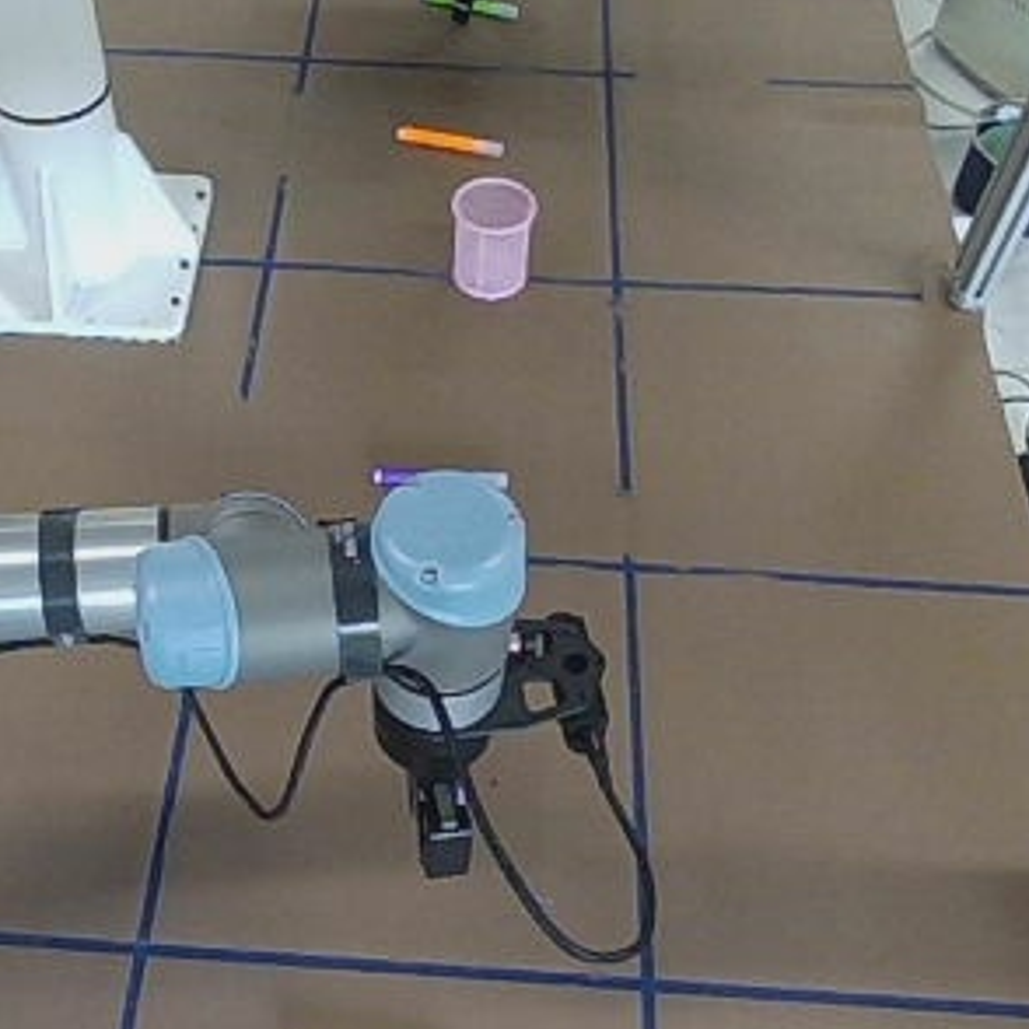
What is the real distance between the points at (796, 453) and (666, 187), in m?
0.428
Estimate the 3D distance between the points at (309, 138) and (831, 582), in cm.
86.1
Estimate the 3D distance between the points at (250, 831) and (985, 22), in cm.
154.0
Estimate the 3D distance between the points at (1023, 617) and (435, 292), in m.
0.697
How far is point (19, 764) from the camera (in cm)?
112.0
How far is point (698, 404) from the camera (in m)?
1.360
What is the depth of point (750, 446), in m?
1.333
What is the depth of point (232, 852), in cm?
107.2
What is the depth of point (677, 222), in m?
1.535
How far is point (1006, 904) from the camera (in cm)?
104.7
